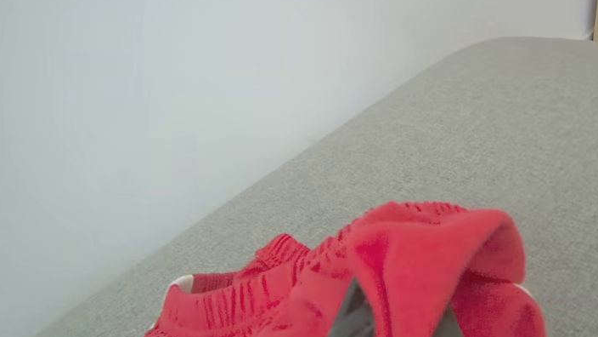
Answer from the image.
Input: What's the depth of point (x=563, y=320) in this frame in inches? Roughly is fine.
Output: approx. 6 inches
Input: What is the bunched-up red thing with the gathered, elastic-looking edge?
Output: It is a crumpled piece of red clothing with a gathered waistband, possibly a pair of shorts.
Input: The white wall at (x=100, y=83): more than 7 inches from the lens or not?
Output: yes
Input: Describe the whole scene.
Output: A crumpled red garment with some white trim lies on a grey, fabric-like surface, with the dark tips of the gripper partly hidden among its folds. A plain pale wall fills the upper left of the view.
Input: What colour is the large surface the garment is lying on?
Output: The surface is grey.
